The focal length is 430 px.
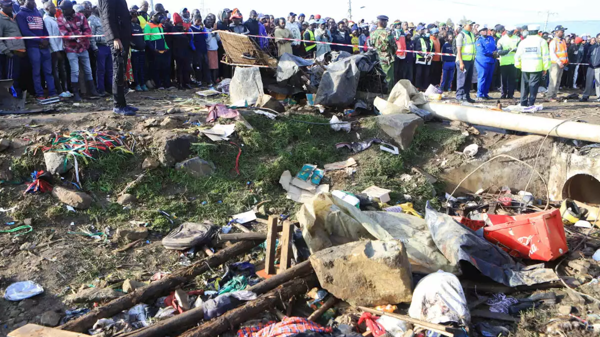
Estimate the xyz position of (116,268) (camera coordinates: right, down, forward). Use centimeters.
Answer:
(-174, 94, 406)

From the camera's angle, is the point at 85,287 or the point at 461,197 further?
the point at 461,197

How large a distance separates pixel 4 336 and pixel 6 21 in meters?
5.67

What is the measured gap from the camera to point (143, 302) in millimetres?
3523

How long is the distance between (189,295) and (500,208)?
420 centimetres

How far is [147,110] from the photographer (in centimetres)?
675

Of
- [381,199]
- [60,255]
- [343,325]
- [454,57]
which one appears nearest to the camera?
[343,325]

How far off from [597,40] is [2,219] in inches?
597

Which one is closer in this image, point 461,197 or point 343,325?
point 343,325

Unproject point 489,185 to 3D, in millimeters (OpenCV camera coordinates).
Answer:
(2799, 255, 6398)

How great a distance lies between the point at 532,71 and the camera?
29.7ft

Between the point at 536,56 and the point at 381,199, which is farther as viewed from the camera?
the point at 536,56

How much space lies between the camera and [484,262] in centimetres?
386

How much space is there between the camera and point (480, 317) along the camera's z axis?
11.5 ft

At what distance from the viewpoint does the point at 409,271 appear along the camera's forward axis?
3465 millimetres

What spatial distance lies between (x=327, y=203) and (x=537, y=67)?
7055mm

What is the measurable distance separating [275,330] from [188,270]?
1255mm

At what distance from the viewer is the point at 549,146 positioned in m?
6.42

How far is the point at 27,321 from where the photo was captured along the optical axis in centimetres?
329

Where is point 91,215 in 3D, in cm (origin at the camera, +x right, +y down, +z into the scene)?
(-228, 52, 469)

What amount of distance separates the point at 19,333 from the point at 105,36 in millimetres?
4142

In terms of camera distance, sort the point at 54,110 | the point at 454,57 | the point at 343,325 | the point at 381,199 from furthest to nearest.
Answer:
1. the point at 454,57
2. the point at 54,110
3. the point at 381,199
4. the point at 343,325

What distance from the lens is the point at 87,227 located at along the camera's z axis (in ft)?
15.0
